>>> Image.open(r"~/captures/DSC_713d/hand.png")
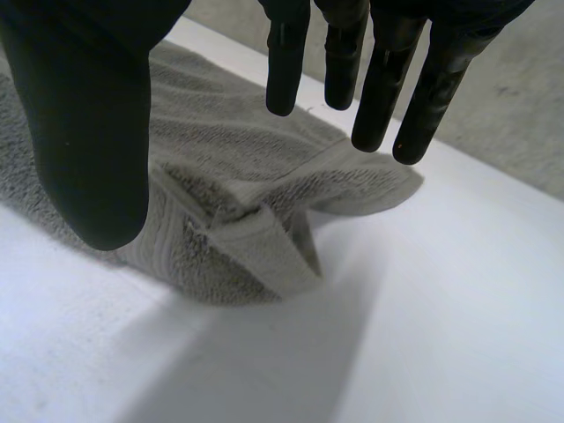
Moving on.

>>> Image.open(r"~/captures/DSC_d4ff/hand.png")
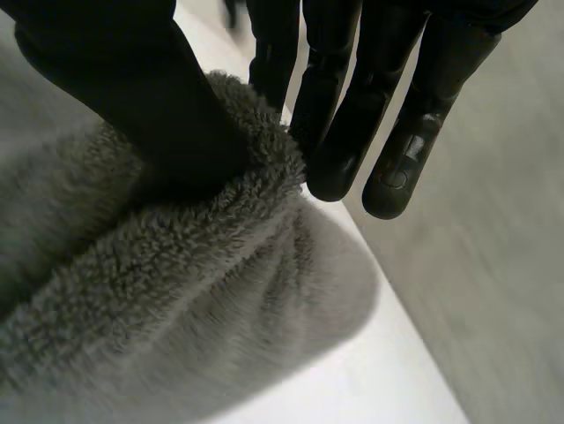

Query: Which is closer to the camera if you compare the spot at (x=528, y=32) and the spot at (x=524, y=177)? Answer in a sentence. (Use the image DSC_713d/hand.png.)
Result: Of the spot at (x=524, y=177) and the spot at (x=528, y=32), the one nearer the lens is the spot at (x=528, y=32).
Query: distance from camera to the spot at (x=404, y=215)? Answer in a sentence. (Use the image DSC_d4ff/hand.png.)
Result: The picture puts the spot at (x=404, y=215) at a depth of 0.699 m.
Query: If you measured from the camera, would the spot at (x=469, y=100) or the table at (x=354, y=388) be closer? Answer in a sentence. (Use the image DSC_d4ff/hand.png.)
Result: Of the spot at (x=469, y=100) and the table at (x=354, y=388), nearest the camera position is the table at (x=354, y=388).
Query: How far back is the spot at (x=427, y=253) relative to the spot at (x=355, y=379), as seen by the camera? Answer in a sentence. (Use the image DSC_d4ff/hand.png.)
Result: From the viewpoint, the spot at (x=427, y=253) is farther than the spot at (x=355, y=379) by approximately 0.296 m.
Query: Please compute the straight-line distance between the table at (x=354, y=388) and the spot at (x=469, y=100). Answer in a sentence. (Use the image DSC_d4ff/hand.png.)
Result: Measured point to point, the table at (x=354, y=388) and the spot at (x=469, y=100) are 0.583 m apart.
